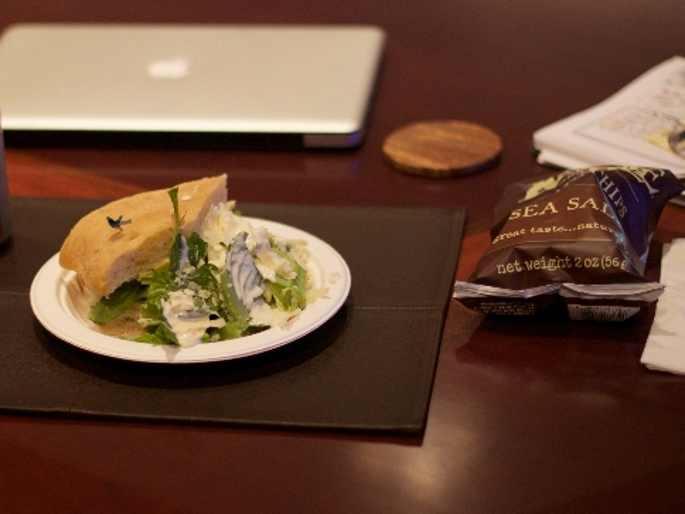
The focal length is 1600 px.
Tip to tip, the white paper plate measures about 203 mm.
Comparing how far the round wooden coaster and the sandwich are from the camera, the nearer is the sandwich.
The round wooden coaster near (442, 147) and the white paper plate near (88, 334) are 443 mm apart.
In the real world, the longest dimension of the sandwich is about 169 mm.
